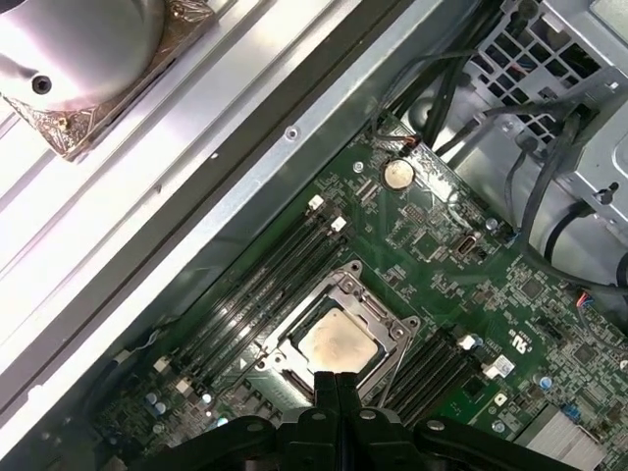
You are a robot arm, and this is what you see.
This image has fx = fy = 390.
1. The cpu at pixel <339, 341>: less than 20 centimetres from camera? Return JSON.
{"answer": false}
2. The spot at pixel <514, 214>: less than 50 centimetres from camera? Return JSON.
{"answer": true}
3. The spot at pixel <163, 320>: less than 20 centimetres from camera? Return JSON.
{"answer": false}
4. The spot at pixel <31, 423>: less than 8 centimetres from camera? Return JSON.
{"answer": false}
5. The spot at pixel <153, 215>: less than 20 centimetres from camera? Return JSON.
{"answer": true}
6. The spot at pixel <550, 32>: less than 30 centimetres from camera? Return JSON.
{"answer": true}
